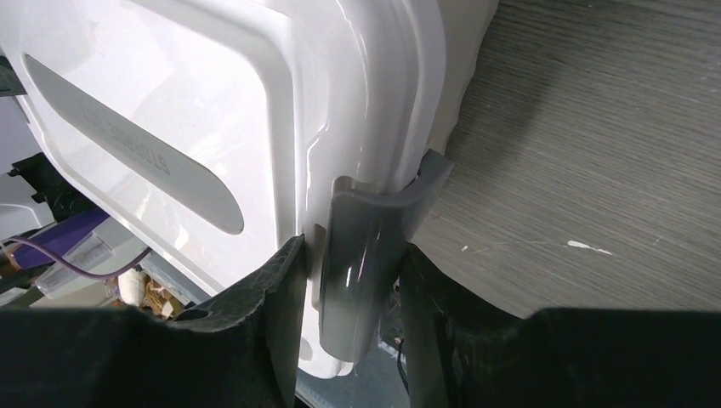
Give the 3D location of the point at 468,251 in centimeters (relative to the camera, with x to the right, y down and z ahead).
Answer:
(8.6, 3.8, 30.2)

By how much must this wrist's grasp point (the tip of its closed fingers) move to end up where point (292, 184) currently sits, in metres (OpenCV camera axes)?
(-0.022, -0.024, -0.019)

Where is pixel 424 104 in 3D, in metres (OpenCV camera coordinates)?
(0.017, -0.027, 0.099)

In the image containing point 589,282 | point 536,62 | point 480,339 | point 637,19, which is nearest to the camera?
point 480,339

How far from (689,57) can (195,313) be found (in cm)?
21.8

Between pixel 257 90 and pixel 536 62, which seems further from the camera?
pixel 536 62

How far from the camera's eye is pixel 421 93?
3.78 inches

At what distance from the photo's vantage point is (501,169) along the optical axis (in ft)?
0.801

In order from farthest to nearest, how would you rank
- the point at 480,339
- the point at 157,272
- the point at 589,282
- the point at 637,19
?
the point at 157,272 → the point at 589,282 → the point at 637,19 → the point at 480,339

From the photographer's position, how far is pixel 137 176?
0.195m

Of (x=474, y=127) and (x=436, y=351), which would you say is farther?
(x=474, y=127)

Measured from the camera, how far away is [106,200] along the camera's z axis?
9.81 inches

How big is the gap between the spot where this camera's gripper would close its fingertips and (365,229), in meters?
0.039

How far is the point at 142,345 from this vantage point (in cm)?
3.7

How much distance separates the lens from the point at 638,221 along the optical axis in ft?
0.697

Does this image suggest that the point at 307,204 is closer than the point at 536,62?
Yes

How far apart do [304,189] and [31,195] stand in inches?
20.07

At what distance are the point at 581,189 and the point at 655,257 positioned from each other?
0.195ft

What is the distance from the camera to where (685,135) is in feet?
0.585

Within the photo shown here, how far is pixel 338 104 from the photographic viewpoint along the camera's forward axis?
9.8cm

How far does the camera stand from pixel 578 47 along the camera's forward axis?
0.183 m

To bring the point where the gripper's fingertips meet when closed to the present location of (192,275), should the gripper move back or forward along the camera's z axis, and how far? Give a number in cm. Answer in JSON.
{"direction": "forward", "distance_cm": 7.6}

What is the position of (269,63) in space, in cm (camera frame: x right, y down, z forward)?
(-2.6, -4.1, 10.5)

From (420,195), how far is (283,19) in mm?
62

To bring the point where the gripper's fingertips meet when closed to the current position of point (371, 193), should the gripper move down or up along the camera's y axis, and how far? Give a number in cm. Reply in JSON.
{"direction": "up", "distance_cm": 2.0}

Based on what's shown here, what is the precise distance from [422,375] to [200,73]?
0.369 feet

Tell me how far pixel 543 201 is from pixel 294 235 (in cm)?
17.4
